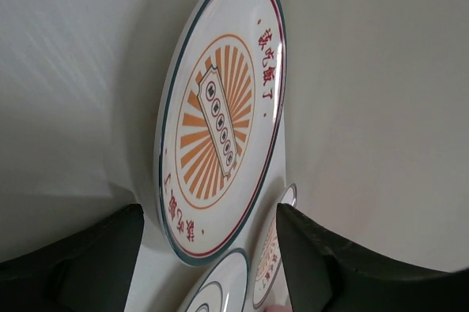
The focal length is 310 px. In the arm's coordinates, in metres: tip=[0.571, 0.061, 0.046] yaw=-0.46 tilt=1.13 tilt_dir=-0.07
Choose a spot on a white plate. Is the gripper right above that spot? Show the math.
White plate: pixel (221, 98)
Spot straight below the gripper: (171, 198)
Gap right in the image ≈ 0.067 m
Gap up in the image ≈ 0.033 m
Image right, in the arm's axes = (cos(yaw), sin(yaw)) = (cos(-0.46), sin(-0.46)) = (0.896, -0.444)
Image up, in the arm's axes = (-sin(yaw), cos(yaw)) = (0.444, 0.896)
Move = gap right × image right + gap up × image up = 0.067 × (0.896, -0.444) + 0.033 × (0.444, 0.896) = (0.075, 0.000) m
Target = tip + move = (0.571, 0.061) + (0.075, 0.000) = (0.646, 0.061) m
Distance to move = √(0.075² + 0.000²) = 0.075 m
Lined up (within 0.02 m)? 0.075 ≥ 0.02, so no
